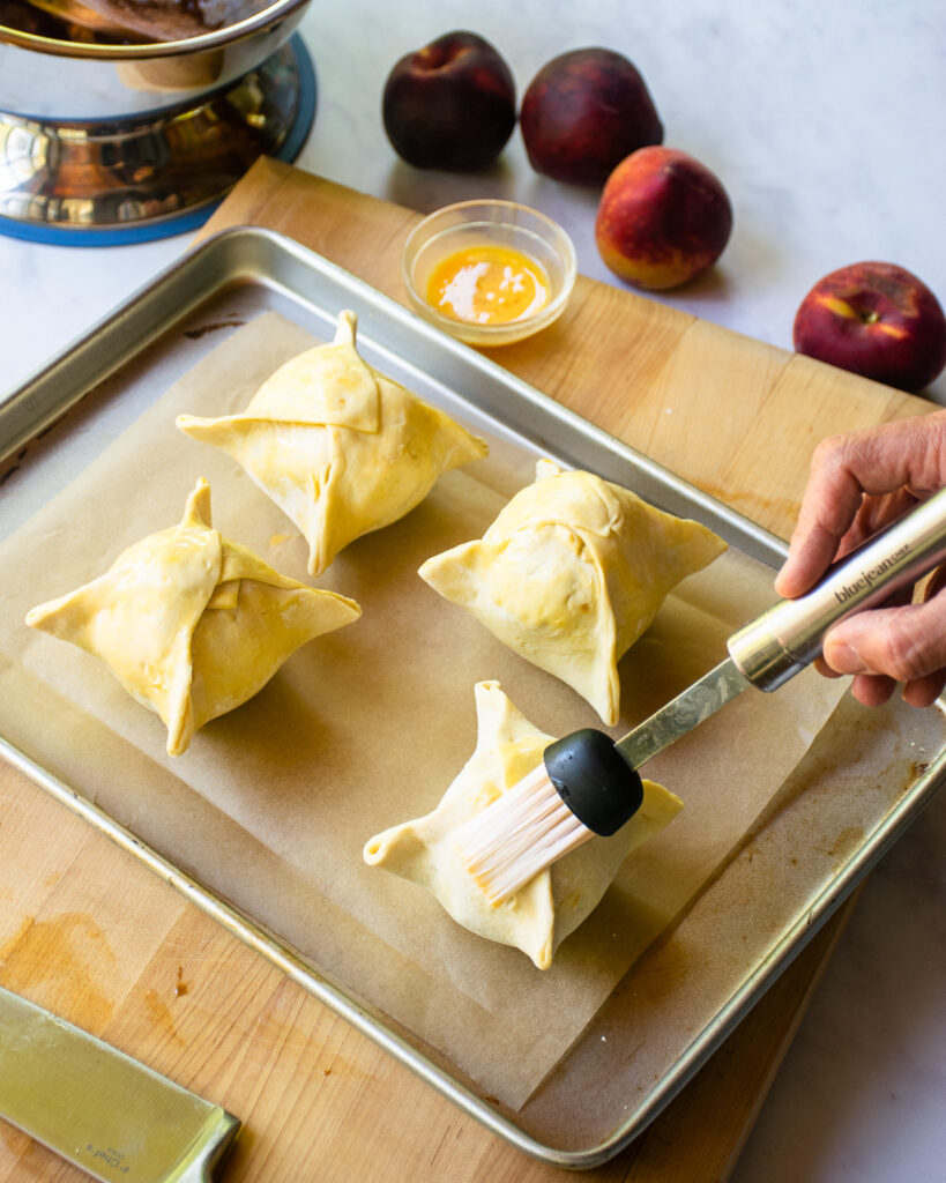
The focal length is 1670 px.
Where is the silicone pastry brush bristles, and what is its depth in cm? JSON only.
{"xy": [550, 813], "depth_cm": 59.3}
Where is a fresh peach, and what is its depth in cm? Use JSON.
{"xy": [587, 116], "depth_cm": 80.6}
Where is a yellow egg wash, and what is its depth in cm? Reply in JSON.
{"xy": [489, 285], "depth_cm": 77.8}
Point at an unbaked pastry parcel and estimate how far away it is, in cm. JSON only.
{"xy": [192, 620], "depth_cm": 64.1}
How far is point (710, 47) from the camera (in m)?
0.926
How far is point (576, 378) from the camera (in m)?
0.750
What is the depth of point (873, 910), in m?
0.669
